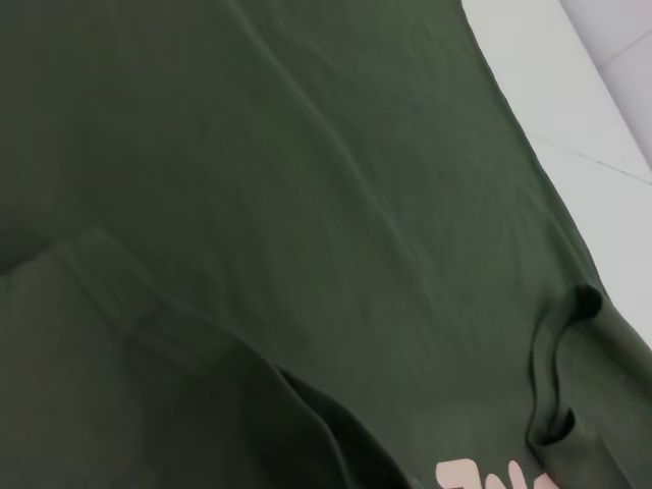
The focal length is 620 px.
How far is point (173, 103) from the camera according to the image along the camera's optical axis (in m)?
0.295

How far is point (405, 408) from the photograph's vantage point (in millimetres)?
292

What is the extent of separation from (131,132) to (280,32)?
15.8 cm

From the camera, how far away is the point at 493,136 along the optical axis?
52.9 cm

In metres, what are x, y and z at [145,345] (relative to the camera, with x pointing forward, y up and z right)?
(0.220, -0.034, -0.061)

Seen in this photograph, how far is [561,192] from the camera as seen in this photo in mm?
568

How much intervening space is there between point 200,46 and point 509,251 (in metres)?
0.249

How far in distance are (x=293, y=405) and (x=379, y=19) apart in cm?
35.1

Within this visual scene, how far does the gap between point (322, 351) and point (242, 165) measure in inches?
3.92

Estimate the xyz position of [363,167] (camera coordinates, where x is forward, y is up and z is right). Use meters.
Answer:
(0.374, 0.049, 0.026)

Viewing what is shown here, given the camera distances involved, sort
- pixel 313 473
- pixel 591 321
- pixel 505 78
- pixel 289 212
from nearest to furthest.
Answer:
pixel 313 473, pixel 289 212, pixel 591 321, pixel 505 78

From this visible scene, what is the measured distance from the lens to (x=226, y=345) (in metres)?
0.242

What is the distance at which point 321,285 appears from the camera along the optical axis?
0.297m

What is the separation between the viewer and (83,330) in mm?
208

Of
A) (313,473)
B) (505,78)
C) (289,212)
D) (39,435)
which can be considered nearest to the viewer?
(39,435)

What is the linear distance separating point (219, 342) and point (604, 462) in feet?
0.839

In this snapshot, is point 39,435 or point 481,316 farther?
point 481,316

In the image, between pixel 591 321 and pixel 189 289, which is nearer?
pixel 189 289

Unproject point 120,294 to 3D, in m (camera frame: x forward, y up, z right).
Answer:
(0.224, -0.017, -0.071)

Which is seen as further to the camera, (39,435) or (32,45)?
(32,45)

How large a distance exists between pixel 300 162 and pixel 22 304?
171mm

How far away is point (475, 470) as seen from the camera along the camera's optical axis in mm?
302

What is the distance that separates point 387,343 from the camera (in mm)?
307
